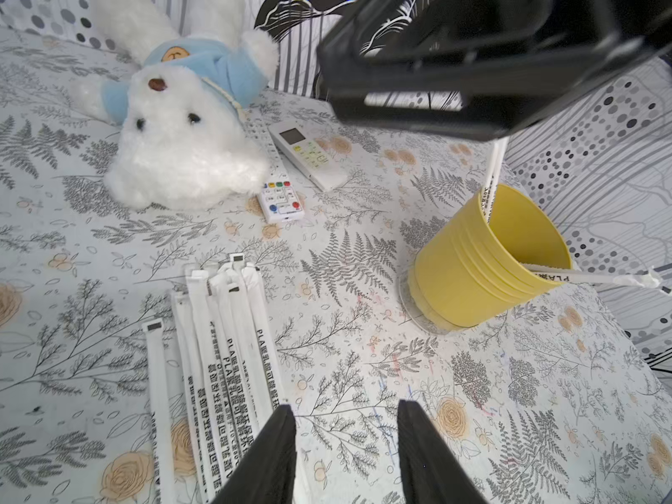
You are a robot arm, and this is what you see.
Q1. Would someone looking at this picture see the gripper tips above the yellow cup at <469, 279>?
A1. no

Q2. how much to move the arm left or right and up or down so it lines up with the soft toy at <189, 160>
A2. 140 mm to the left, 43 mm up

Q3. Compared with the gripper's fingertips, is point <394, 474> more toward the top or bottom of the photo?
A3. bottom

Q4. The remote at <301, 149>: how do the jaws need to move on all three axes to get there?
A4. 62 mm to the left, 27 mm up, 375 mm forward

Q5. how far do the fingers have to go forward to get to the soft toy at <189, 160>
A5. 203 mm

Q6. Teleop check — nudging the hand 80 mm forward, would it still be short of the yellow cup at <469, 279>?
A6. yes

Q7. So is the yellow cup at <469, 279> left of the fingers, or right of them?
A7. right

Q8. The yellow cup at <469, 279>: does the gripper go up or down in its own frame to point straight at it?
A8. down

